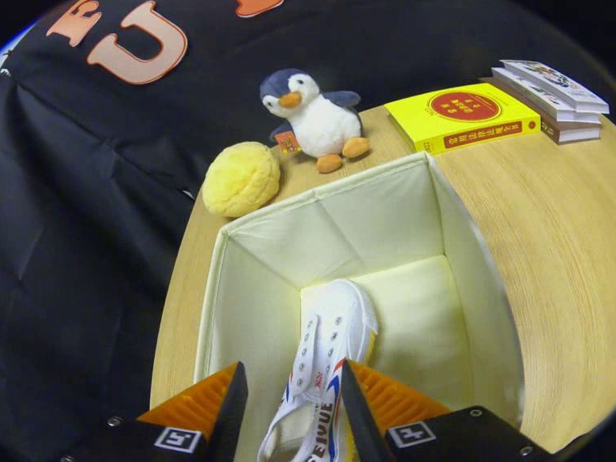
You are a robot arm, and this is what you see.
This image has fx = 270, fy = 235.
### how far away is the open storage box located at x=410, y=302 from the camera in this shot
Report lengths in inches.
10.2

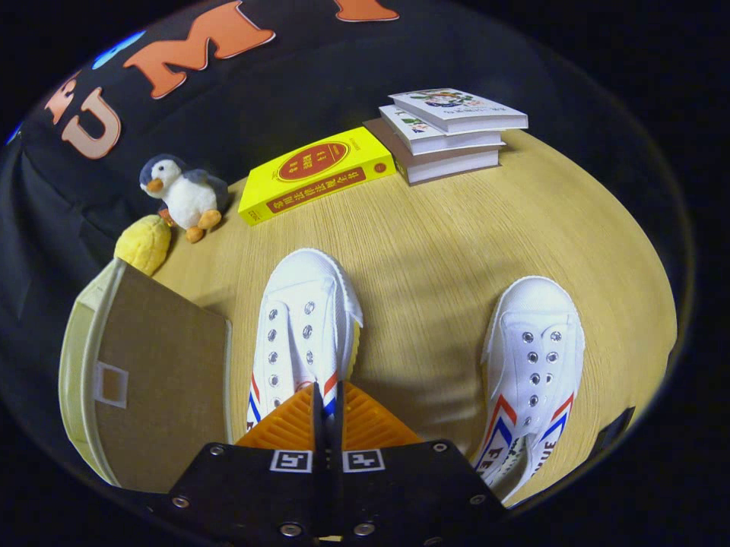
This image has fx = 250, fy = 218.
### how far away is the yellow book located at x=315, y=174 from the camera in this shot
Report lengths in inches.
14.1

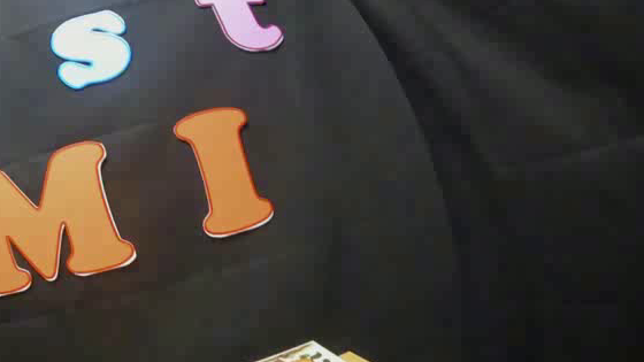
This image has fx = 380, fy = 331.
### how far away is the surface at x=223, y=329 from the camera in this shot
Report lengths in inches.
30.0

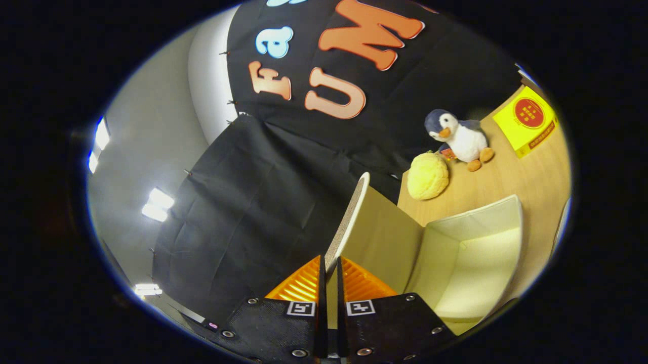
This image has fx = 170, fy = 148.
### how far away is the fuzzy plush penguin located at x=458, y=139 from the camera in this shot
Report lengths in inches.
13.4

